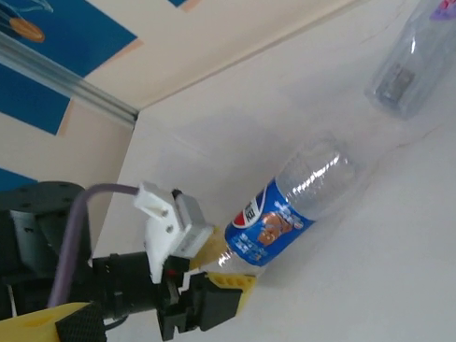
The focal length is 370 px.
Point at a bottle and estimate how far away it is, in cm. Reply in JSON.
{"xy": [438, 24], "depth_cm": 34.0}
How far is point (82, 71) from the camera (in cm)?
80.3
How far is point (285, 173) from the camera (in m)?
0.33
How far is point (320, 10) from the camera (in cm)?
55.0
